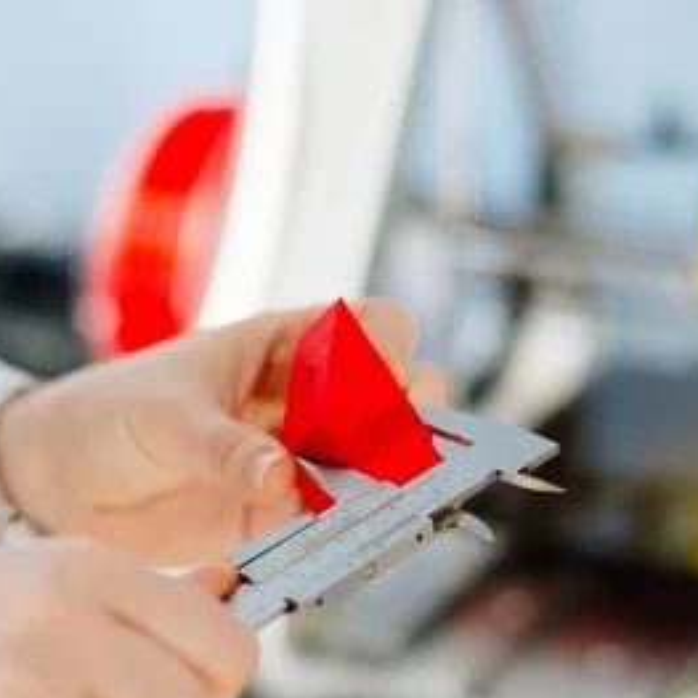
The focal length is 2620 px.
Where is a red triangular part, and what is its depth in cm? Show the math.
Pixel: (351, 410)
Edges: (311, 325), (386, 481)
Apparent size = sqrt((386 - 311)^2 + (481 - 325)^2) = 173 px
True size ≈ 5.8 cm
Depth = focal length * true size / apparent size = 2620 * 5.8 / 173 = 87.8 cm
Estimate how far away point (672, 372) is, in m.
1.617
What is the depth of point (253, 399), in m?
0.979
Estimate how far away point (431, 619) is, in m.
1.504
